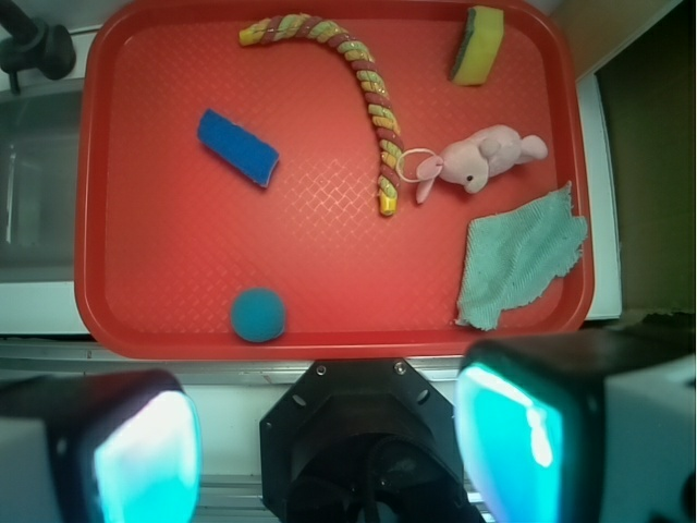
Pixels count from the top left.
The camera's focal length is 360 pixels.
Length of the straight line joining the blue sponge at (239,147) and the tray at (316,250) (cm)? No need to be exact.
Around 10 cm.

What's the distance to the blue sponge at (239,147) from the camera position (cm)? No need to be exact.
That's 27 cm.

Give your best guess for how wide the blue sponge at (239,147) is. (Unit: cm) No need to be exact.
It measures about 3 cm.

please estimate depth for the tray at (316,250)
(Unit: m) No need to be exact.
The depth is 0.28 m.

